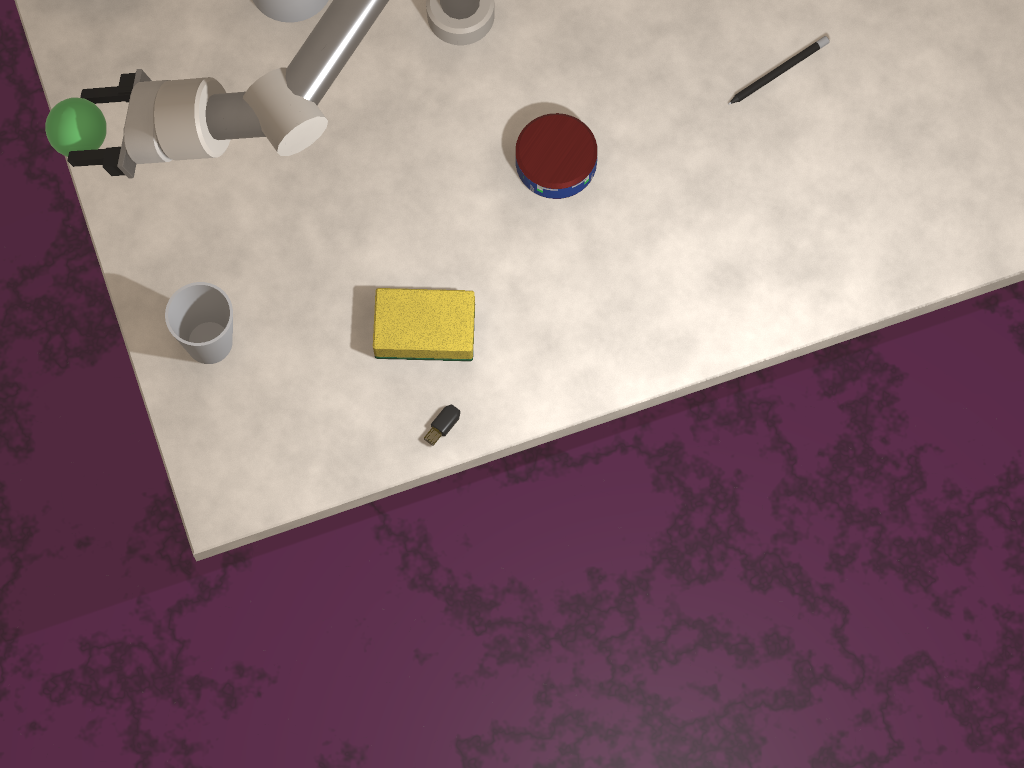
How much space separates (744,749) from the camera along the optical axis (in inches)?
126.14

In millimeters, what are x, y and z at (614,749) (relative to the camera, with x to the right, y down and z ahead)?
(131, 467, 3205)

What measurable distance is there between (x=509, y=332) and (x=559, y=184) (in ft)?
0.528

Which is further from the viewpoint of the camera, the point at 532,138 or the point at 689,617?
the point at 689,617

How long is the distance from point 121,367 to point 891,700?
1110 mm

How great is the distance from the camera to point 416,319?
252.6 cm

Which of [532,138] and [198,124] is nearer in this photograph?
[198,124]

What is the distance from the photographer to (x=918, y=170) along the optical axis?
8.563 ft

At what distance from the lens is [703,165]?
2.614 meters

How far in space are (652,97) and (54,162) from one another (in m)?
1.141

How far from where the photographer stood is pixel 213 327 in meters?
2.557

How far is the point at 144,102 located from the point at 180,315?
0.279 meters

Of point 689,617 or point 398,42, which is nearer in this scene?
point 398,42

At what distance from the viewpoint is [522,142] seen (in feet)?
8.483

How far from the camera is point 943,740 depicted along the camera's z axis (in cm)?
320.6

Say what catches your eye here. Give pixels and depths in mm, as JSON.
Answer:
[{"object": "can", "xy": [556, 156], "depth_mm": 2580}, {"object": "ball", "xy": [75, 126], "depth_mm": 2328}]

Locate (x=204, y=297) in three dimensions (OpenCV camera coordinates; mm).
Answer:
(-308, -87, 2510)

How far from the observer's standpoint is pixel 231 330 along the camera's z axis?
2498 millimetres
